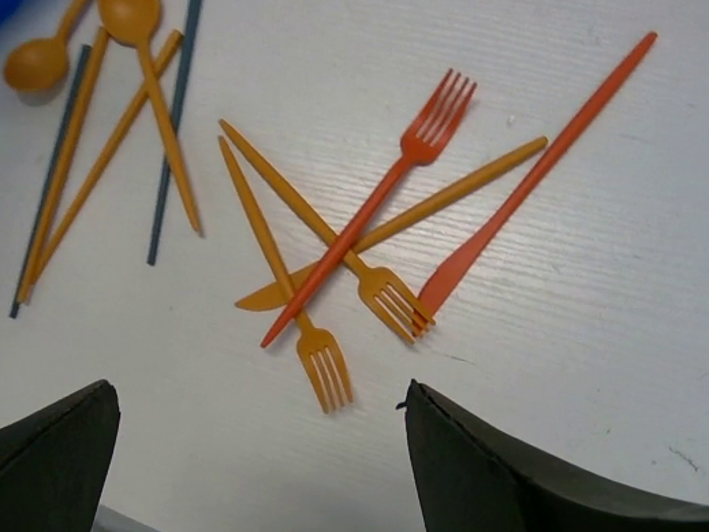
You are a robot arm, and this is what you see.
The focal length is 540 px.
Input: Side of the dark blue stick at <187, 62> with respect to the end effector: left or right?
Output: left
Input: Tool tip moves 110 mm along its heading. Still short of the dark blue stick at <187, 62> afterwards?
Output: yep
